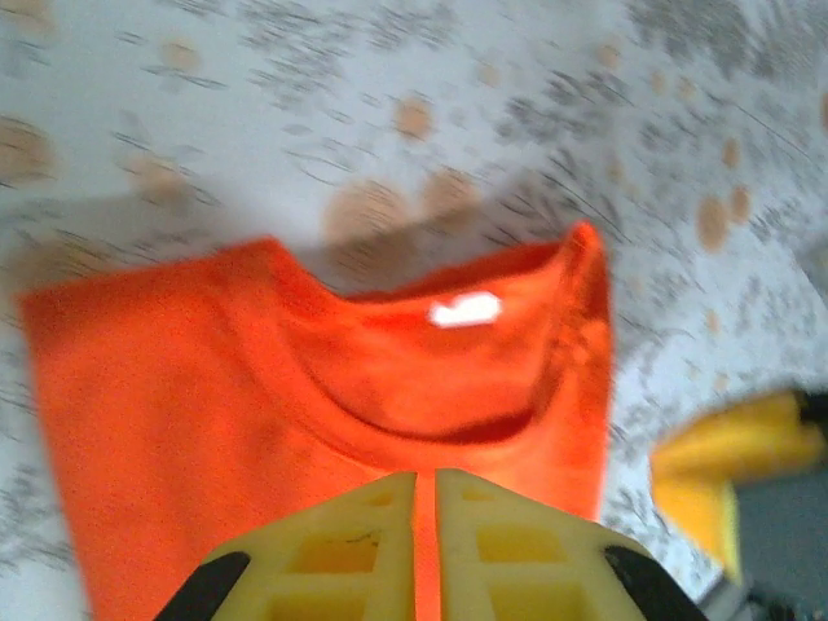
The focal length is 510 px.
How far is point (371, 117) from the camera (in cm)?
20.2
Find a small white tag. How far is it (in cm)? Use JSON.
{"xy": [472, 309], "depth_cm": 19.3}
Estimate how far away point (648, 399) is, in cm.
31.1
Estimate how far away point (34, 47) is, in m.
0.144
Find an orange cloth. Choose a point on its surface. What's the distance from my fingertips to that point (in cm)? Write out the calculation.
Where the fingertips would meet: at (428, 495), depth ≈ 9.4 cm
Orange cloth: at (220, 395), depth ≈ 15.8 cm
Ahead = object depth - fingertip depth = 15.8 - 9.4 = 6.4 cm
Right of the fingertips ≈ -6.4 cm
Down from the fingertips ≈ -0.8 cm
Distance = √(ahead² + right² + down²) = √(6.4² + (-6.4)² + (-0.8)²) = 9.1 cm
